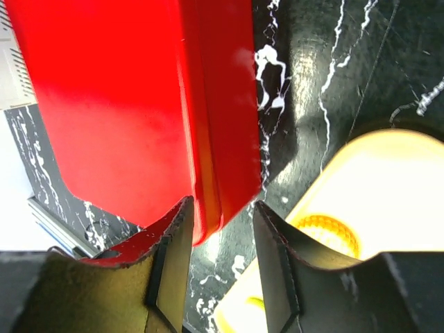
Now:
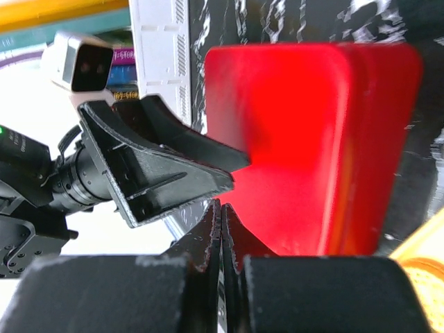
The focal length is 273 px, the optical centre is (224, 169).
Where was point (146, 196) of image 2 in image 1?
out of view
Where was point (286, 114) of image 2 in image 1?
[147, 66]
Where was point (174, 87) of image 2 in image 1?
[0, 48]
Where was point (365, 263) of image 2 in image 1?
on the gripper
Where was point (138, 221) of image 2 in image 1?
out of view
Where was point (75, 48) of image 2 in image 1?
out of view
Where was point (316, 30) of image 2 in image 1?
out of view
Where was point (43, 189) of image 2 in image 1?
out of view
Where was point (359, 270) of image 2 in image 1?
on the gripper
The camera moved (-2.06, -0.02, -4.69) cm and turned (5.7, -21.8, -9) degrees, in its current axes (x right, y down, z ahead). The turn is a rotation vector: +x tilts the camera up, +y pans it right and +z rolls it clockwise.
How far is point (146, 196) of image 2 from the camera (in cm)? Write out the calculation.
In image 1: out of view, so can't triangulate
Depth ~ 21.6 cm
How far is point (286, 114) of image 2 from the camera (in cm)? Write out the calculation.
In image 1: (147, 66)
Lens distortion: small
Corrected for the turn = (147, 66) rotated by (-5.7, 21.8, 9) degrees = (267, 96)
Disparity in x = 267 - 286 = -19 px
Pixels from centre = 267 - 224 = 43 px
Depth = (focal length * move right - pixels from centre * move ahead) / disparity = (273 * (-2.06) - 43 * (-4.69)) / (-19) = (-562.38 - (-201.67)) / (-19) = -360.71 / (-19) = 19.0 cm
